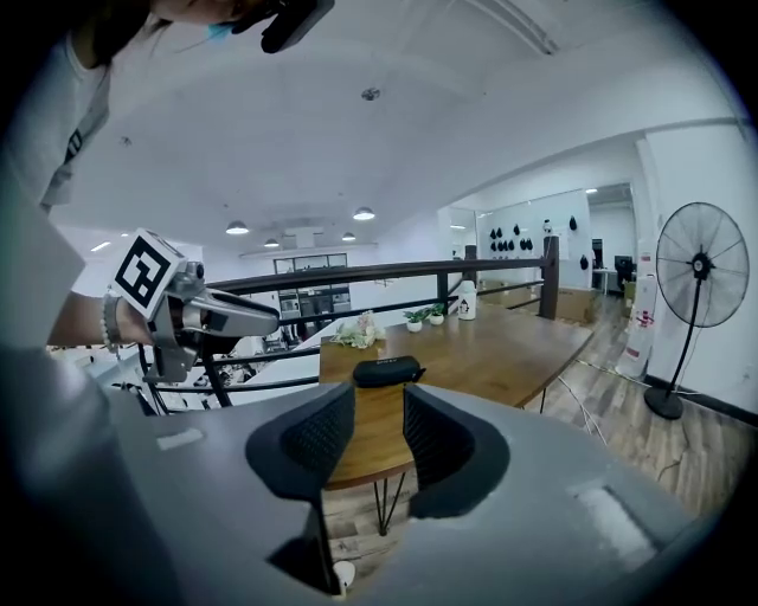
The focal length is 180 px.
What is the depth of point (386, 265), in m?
0.921
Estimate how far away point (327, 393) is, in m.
0.092
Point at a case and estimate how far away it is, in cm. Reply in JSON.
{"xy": [390, 373], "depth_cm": 38.7}
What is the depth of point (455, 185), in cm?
249.1
